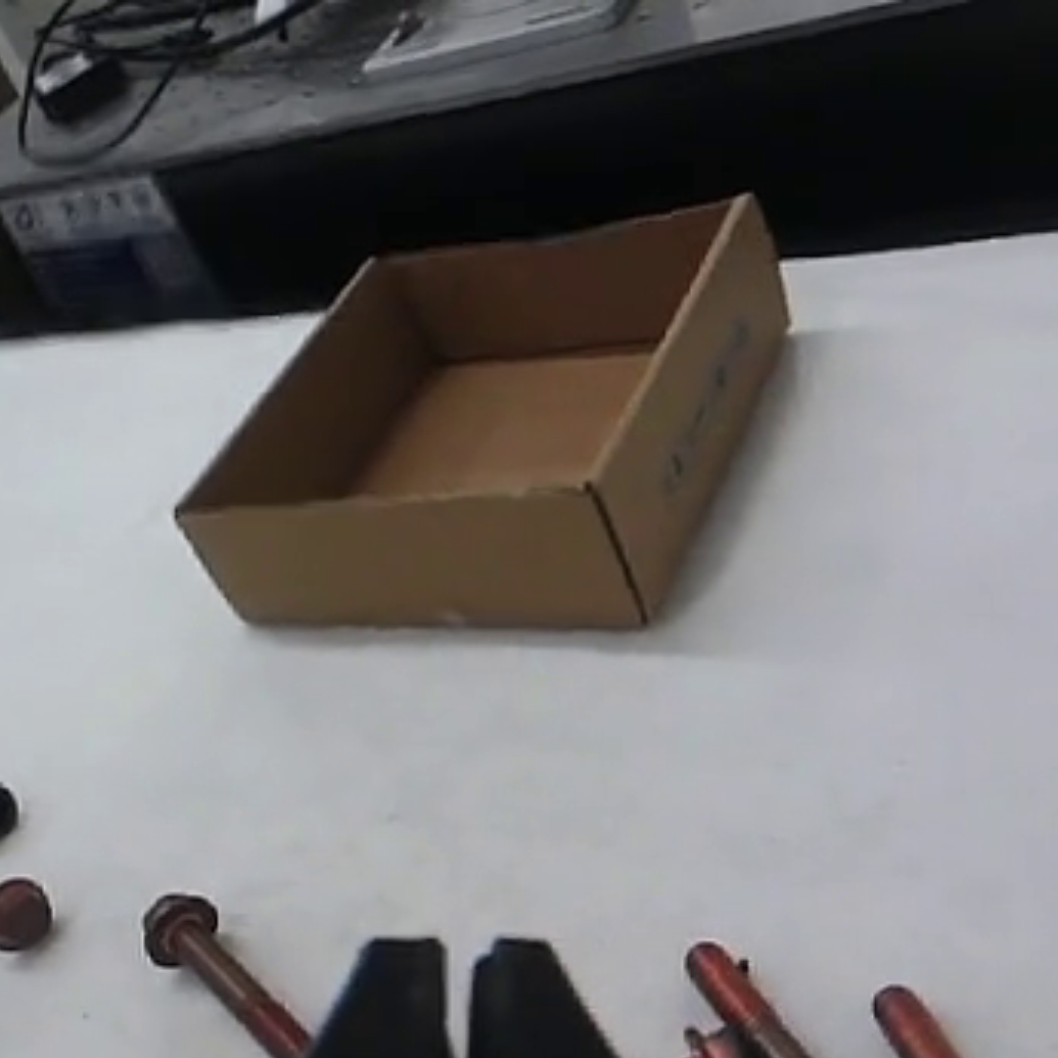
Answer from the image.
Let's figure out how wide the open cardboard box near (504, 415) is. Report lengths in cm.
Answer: 18.6 centimeters
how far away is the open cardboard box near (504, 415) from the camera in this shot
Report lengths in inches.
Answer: 20.9 inches
